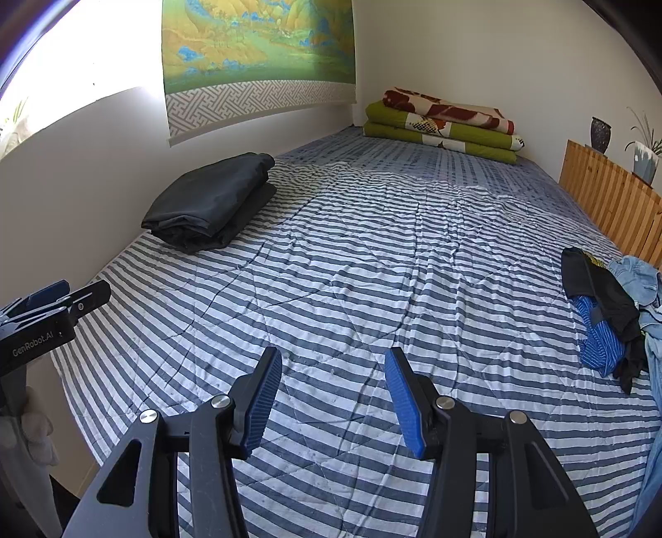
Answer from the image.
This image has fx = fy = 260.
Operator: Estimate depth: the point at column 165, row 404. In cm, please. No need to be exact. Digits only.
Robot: 22
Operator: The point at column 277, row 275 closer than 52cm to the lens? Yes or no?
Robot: Yes
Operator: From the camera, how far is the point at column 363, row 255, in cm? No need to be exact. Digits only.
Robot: 39
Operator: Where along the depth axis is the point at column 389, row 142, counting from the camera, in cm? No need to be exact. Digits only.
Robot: 106
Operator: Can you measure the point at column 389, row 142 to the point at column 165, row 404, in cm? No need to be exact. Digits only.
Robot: 125
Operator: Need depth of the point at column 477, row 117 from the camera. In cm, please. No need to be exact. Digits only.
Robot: 91
